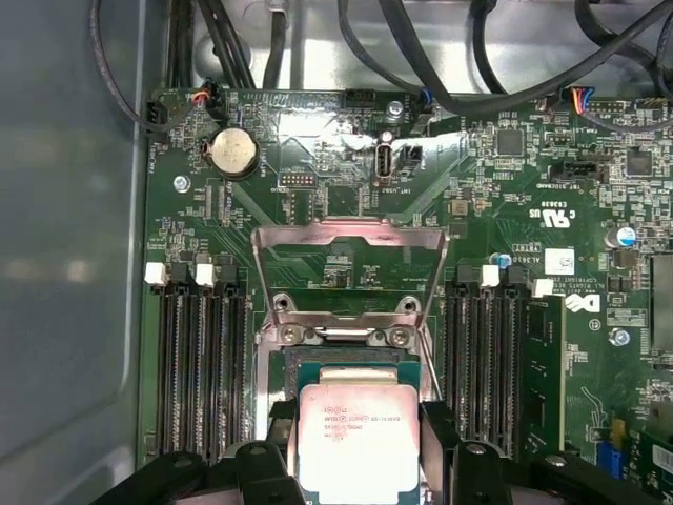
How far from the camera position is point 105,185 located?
16.0 cm

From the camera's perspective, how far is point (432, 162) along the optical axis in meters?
0.187

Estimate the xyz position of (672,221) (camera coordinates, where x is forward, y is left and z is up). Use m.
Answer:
(0.185, -0.151, 0.016)

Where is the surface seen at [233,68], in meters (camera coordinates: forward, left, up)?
(0.199, 0.049, 0.091)

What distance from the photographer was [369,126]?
0.188 m

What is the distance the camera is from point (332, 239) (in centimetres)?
18.8

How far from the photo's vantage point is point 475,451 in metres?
0.104

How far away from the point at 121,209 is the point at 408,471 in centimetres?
15.0

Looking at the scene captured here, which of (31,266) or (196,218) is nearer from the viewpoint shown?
(31,266)

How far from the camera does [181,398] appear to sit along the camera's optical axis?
18.2cm

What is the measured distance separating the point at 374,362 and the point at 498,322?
0.066 meters

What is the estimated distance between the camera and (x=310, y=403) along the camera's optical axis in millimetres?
143

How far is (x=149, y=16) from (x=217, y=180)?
0.083 m

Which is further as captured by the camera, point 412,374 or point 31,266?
point 412,374

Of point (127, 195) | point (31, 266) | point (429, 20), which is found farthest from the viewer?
point (429, 20)

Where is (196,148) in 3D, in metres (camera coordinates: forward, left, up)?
(0.188, 0.064, 0.049)

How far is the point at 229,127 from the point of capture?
18.4 cm

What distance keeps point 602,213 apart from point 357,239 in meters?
0.111

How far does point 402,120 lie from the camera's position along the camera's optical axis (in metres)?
0.188

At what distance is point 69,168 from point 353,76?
130mm

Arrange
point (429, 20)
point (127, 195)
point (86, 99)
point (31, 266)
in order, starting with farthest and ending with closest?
point (429, 20)
point (127, 195)
point (86, 99)
point (31, 266)

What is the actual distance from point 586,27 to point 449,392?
0.555 ft

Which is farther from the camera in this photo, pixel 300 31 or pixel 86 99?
pixel 300 31
